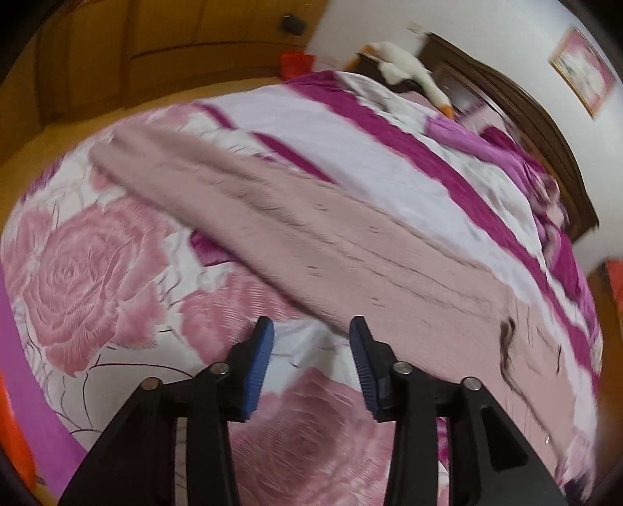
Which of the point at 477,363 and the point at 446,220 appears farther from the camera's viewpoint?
the point at 446,220

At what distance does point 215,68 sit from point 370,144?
4.984 ft

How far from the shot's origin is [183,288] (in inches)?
4.77

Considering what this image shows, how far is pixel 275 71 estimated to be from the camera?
1.526m

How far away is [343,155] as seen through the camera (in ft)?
0.837

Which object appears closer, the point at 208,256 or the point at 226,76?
the point at 208,256

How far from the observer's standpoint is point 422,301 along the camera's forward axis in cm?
18.6

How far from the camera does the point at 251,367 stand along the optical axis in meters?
0.076

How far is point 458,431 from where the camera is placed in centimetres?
4.8

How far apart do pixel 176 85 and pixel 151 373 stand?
5.270 ft

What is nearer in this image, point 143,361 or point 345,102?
point 143,361

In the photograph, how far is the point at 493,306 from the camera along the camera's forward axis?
209mm

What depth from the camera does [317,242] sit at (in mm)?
175

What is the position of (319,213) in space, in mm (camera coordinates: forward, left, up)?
(192, -6, 39)

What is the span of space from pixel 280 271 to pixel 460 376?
16.7 centimetres

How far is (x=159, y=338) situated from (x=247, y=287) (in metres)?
0.060

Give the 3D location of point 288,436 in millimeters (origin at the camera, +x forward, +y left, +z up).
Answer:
(97, 12, -88)
